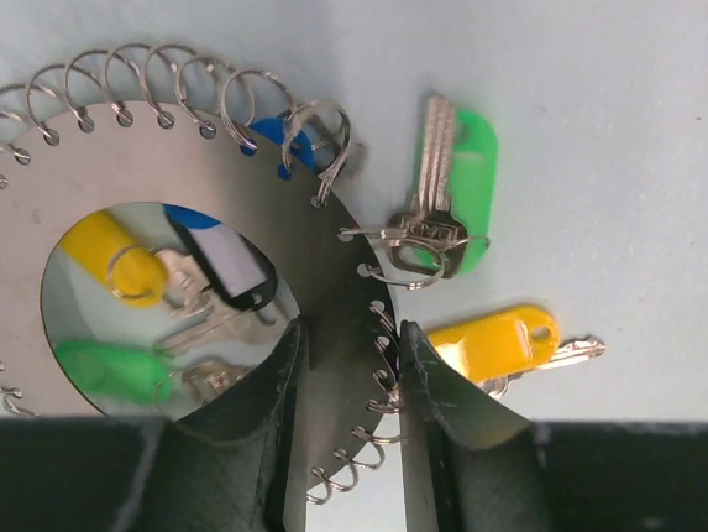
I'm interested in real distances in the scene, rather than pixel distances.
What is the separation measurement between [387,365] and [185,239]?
0.075 meters

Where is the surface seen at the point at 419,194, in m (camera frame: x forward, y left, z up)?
(0.145, -0.020, 0.021)

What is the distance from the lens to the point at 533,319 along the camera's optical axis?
15.8cm

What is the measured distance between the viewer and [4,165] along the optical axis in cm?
14.4

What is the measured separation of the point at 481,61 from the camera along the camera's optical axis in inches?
5.12

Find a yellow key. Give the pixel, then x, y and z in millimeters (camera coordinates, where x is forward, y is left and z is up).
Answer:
[509, 338], at (160, -52, -24)

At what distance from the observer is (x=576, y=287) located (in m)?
0.153

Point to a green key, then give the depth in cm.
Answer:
[465, 180], 14.2 cm

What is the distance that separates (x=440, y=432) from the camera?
6.9 cm

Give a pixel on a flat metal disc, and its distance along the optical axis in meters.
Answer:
(174, 161), 0.140 meters

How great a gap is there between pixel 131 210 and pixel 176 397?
0.073 metres

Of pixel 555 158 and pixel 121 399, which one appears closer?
pixel 555 158

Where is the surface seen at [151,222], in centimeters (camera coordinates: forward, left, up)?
(15.8, 6.6, 1.4)

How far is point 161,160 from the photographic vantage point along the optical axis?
140 mm

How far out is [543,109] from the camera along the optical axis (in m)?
0.133

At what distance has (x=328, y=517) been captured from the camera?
0.208m

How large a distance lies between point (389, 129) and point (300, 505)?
0.327 feet

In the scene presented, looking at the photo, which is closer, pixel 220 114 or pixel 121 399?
pixel 220 114

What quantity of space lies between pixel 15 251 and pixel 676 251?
0.677ft
